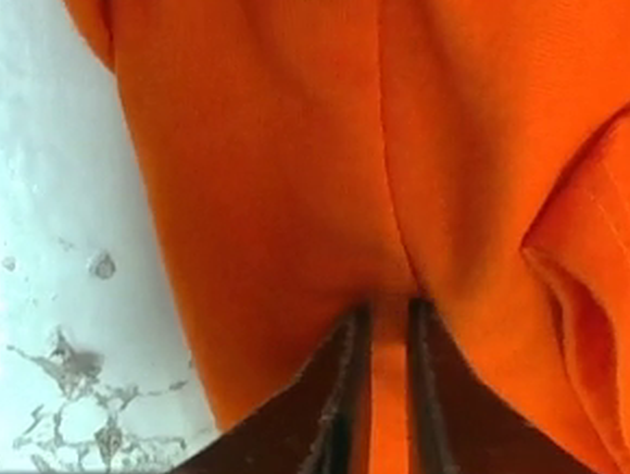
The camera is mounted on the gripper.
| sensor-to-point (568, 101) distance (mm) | 130 |
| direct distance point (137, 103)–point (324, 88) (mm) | 27 |
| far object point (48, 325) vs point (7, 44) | point (48, 325) |
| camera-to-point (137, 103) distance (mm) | 123 |
